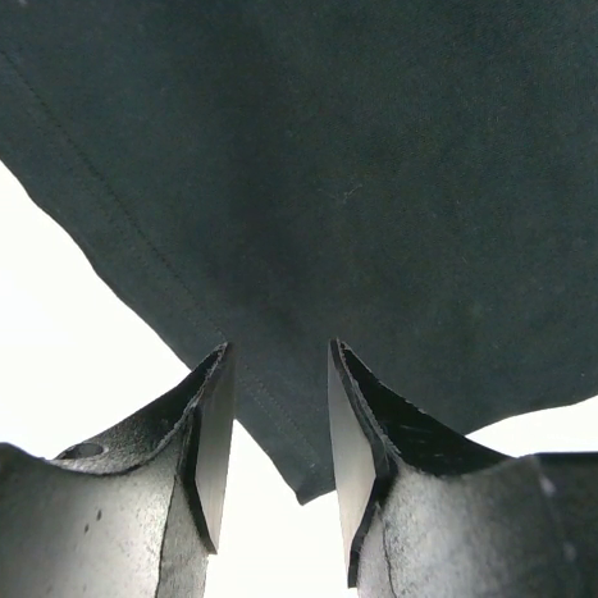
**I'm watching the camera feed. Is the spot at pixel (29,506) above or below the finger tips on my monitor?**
In the 2D image, the spot at pixel (29,506) is below the finger tips.

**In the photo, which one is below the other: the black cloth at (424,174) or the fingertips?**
In the photo, the fingertips are below the black cloth at (424,174).

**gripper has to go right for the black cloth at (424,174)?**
Yes.

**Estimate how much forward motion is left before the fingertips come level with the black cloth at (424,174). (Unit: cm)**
It's 3.5 cm.

